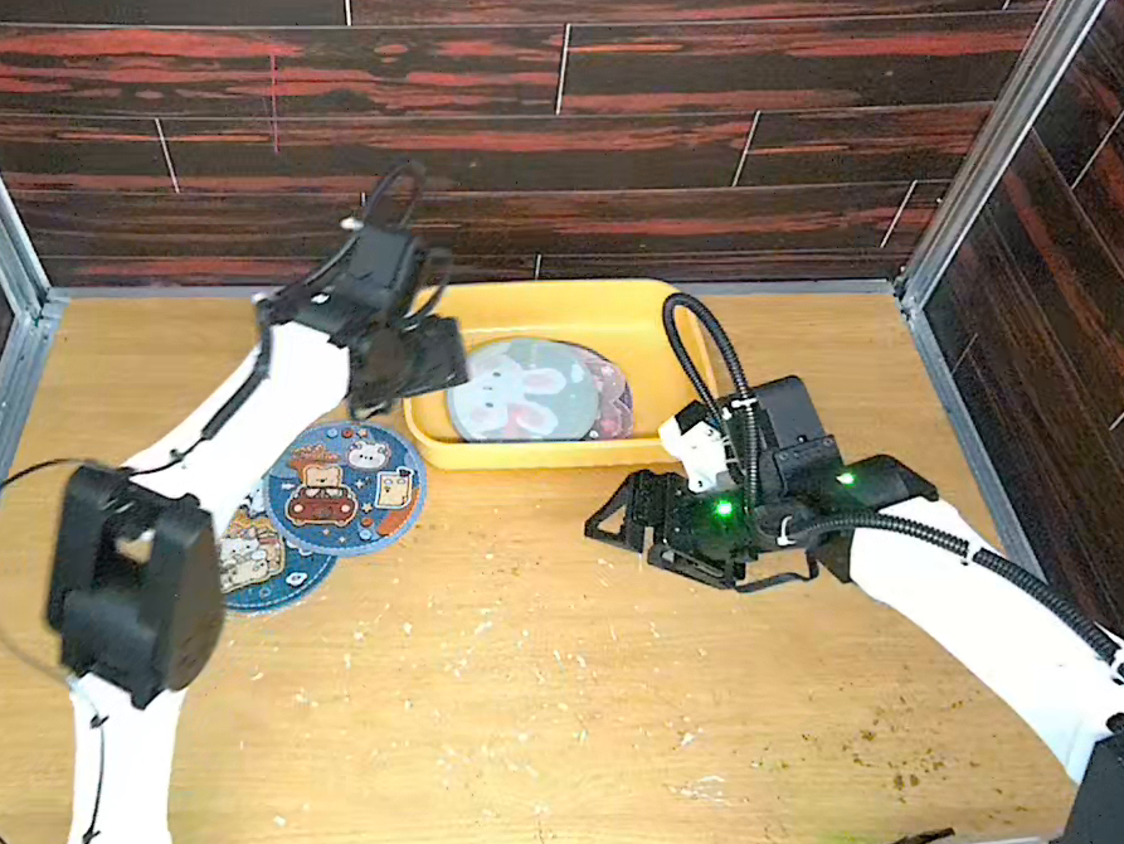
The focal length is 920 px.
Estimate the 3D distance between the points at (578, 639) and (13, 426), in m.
0.701
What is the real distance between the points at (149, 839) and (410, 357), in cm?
42.3
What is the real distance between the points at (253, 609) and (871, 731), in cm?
60.4
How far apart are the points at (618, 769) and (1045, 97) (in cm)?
83.9
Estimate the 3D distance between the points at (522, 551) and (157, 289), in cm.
62.3
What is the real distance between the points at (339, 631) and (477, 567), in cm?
16.0
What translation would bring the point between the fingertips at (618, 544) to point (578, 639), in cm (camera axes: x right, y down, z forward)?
-2.3, 11.0, 8.7
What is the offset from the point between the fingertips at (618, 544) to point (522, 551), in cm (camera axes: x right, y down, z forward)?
-7.3, 3.1, 13.8
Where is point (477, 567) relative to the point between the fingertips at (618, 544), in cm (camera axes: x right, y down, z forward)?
-12.1, 4.9, 13.9
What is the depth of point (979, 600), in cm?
51.2
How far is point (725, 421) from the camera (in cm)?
69.9
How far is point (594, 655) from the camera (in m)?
0.906
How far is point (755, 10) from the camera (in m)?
0.943
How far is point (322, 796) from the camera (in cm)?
83.4
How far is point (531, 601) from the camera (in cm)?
94.8
